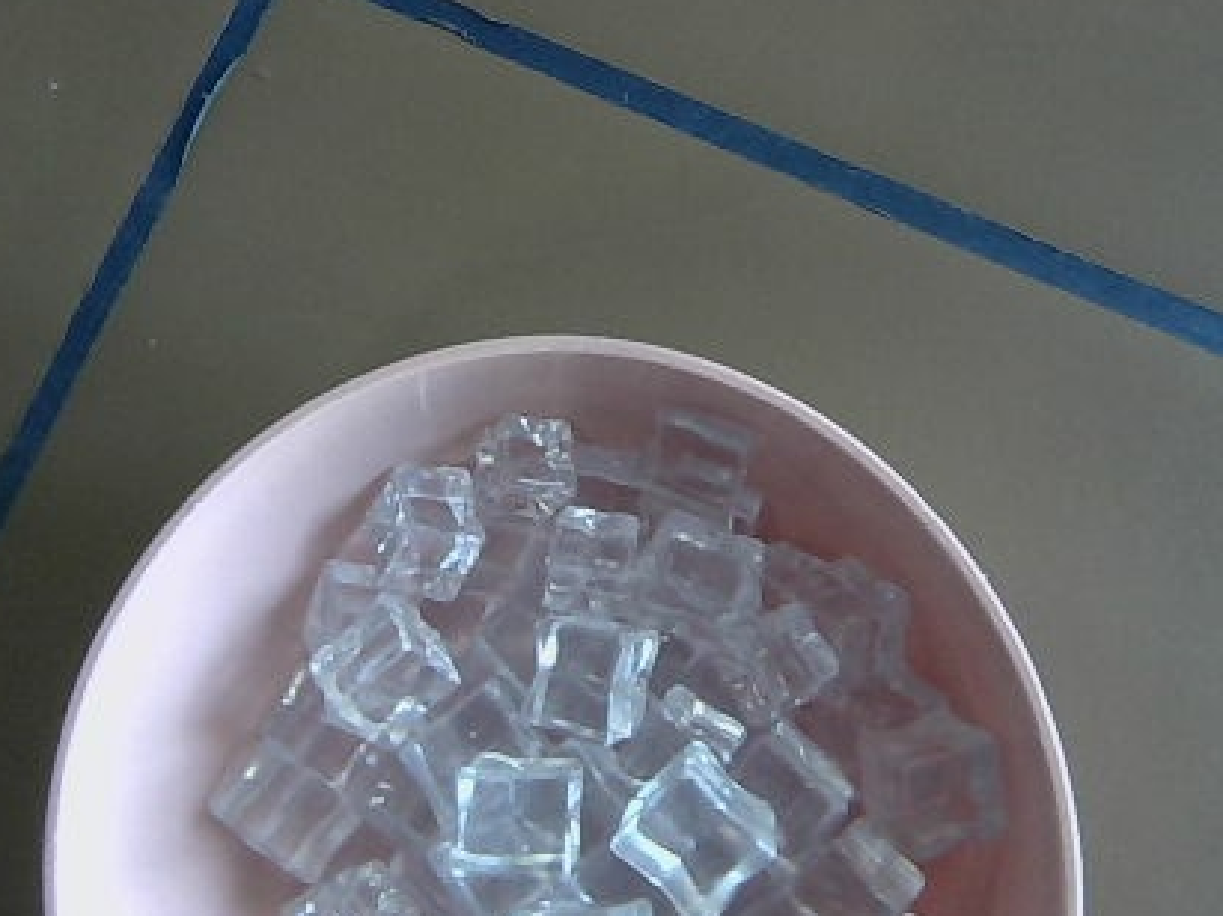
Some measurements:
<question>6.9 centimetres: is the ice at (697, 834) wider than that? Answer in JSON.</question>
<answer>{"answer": false}</answer>
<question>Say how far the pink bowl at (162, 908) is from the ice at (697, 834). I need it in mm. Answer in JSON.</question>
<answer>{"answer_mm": 119}</answer>
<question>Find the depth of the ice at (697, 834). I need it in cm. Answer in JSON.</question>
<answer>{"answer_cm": 29.5}</answer>
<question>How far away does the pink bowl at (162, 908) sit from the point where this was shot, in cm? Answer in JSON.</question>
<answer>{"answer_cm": 30.1}</answer>
